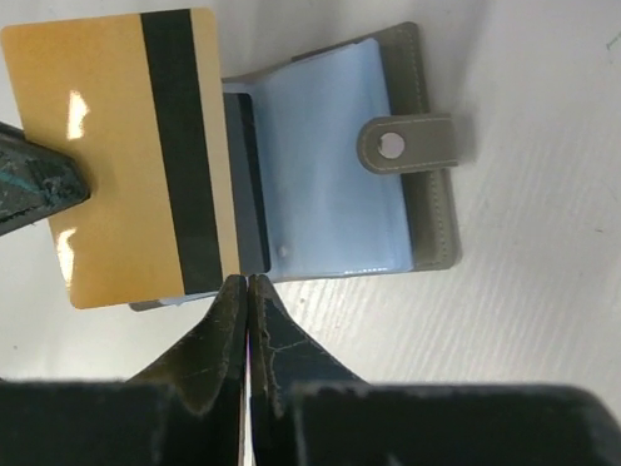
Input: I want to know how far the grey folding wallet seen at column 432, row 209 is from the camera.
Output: The depth is 22.8 centimetres.
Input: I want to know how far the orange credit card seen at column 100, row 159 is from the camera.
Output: The depth is 14.2 centimetres.
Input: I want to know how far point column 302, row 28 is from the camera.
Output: The depth is 25.0 centimetres.
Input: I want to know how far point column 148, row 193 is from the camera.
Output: The depth is 14.9 centimetres.
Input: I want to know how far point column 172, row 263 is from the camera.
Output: The depth is 16.0 centimetres.
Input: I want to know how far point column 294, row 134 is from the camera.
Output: The depth is 24.4 centimetres.
